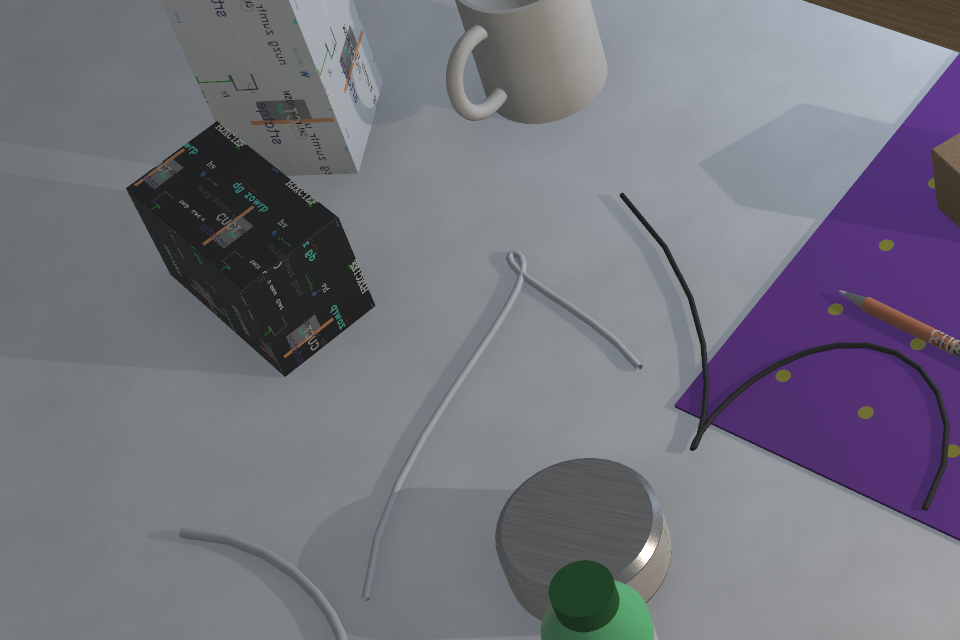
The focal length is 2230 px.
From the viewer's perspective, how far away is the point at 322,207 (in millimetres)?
1230

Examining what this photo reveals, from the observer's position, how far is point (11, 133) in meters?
1.453

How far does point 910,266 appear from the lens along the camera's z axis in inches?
47.42

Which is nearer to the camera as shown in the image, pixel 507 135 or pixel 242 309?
pixel 242 309

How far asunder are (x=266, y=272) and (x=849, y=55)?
376 mm

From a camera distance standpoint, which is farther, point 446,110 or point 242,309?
point 446,110

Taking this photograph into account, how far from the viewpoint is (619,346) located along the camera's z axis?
121.4 centimetres

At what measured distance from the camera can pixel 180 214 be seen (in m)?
1.253

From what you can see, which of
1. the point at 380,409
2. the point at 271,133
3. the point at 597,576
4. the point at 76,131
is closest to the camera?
the point at 597,576

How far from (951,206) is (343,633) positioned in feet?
1.309

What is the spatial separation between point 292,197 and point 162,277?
135 mm

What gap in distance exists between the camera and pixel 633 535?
1.095m

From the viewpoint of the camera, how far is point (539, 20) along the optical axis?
1.283 meters

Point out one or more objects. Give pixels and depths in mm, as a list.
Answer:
- can (582,527): 1105 mm

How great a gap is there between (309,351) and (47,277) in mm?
197

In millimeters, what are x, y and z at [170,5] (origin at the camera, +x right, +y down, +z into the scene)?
(-176, -178, 1266)

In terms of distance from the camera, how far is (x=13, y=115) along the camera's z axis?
1464mm

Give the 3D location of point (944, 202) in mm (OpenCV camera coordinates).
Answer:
(252, -64, 1212)
